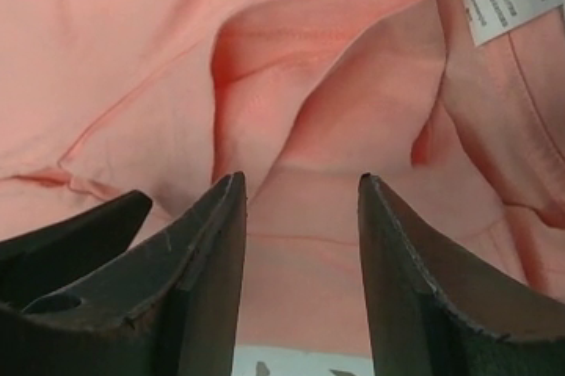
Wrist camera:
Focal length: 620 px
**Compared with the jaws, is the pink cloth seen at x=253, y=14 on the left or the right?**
Left, as far as I can tell.

